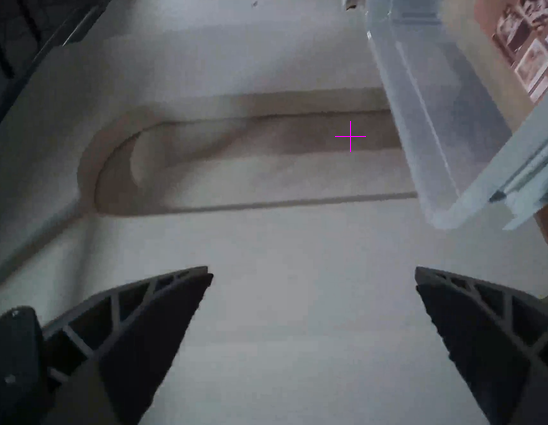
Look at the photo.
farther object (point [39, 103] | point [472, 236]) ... point [39, 103]
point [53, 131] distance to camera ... 175 cm
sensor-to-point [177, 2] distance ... 293 cm
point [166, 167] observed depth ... 178 cm
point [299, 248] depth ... 127 cm
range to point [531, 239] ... 118 cm
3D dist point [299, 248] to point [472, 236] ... 75 cm
